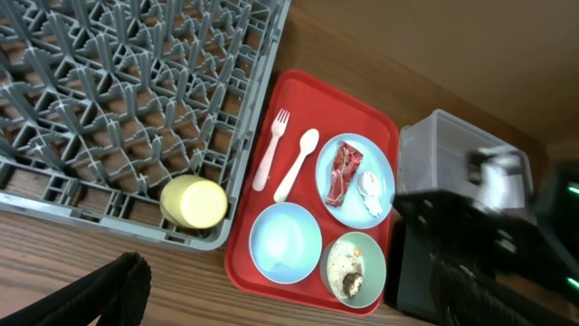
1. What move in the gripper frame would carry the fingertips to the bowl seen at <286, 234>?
0.2 inches to the left, 9.7 inches down, 12.4 inches forward.
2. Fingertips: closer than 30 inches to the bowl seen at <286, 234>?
Yes.
